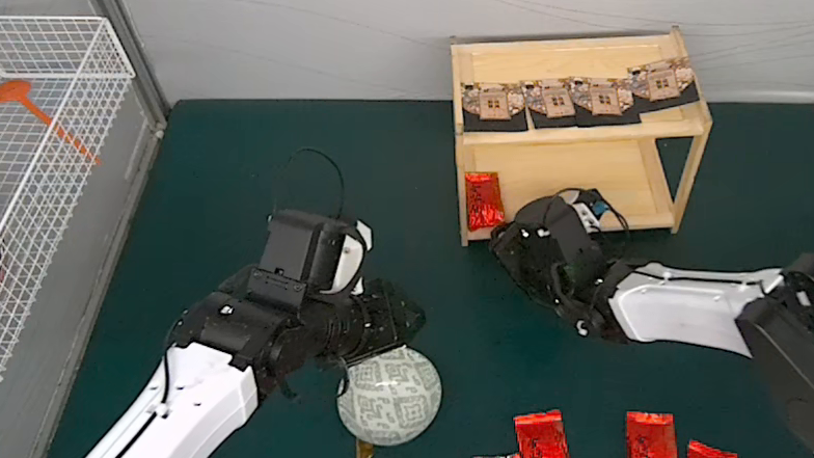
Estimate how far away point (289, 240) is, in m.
0.62
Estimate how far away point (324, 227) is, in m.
0.64
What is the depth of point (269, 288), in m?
0.62
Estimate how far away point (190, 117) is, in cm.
122.2
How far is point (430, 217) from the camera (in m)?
1.02
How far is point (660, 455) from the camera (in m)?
0.85
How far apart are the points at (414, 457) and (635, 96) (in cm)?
50.9
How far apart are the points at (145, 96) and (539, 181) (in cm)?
64.4
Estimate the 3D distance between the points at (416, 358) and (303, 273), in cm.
31.4
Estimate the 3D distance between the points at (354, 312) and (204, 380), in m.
0.19
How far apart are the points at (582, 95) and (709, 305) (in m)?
0.40
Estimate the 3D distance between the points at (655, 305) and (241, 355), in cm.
36.2
